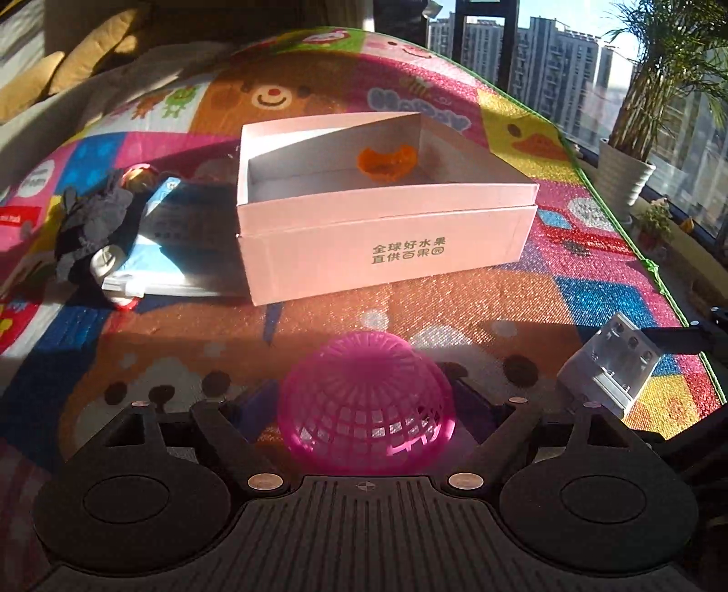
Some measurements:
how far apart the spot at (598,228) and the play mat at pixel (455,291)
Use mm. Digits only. 227
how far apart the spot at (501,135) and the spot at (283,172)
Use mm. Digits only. 313
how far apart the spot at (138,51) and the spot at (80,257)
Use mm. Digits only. 963
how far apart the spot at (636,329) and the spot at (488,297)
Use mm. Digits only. 109
